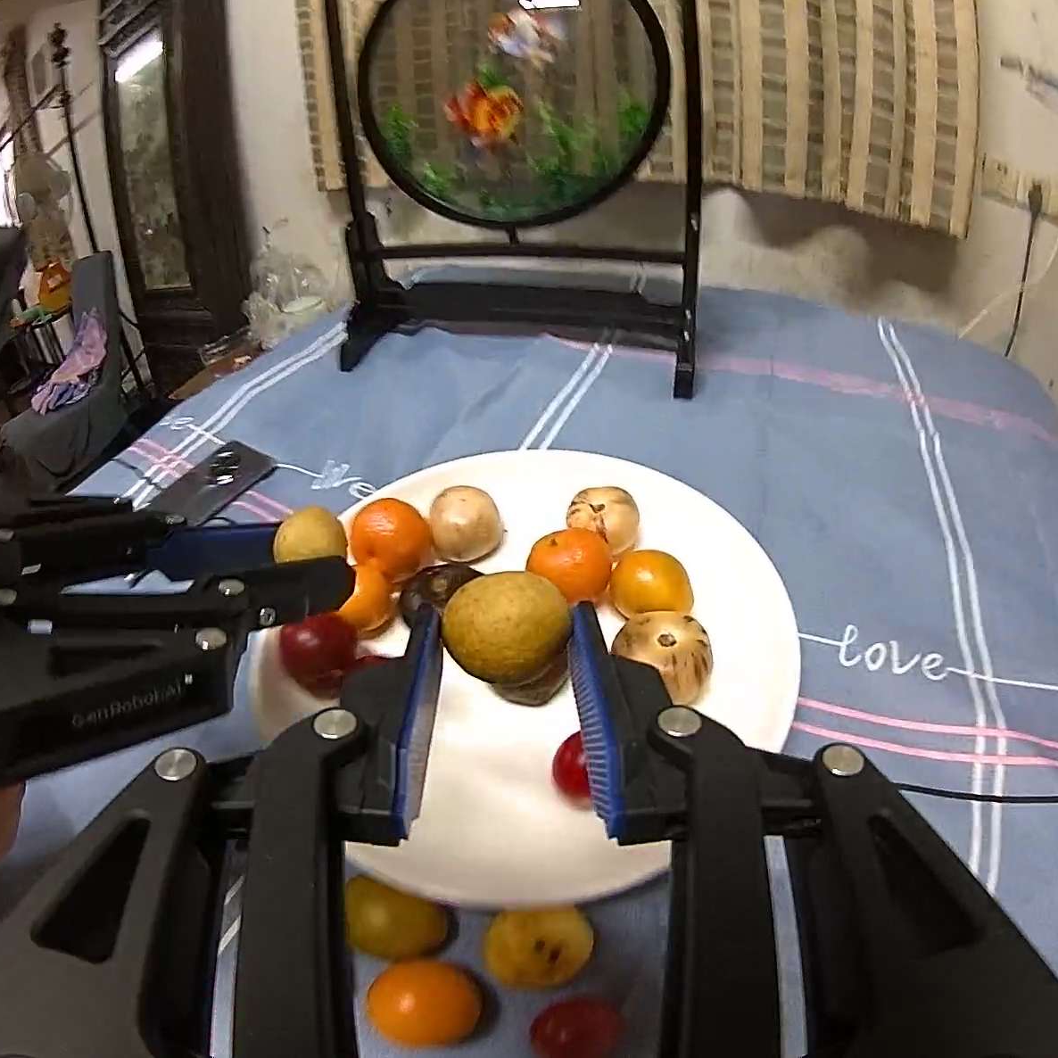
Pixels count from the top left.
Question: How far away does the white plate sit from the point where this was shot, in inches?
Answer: 7.3 inches

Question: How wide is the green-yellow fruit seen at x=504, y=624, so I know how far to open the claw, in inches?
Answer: 1.0 inches

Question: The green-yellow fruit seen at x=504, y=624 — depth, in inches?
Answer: 4.1 inches

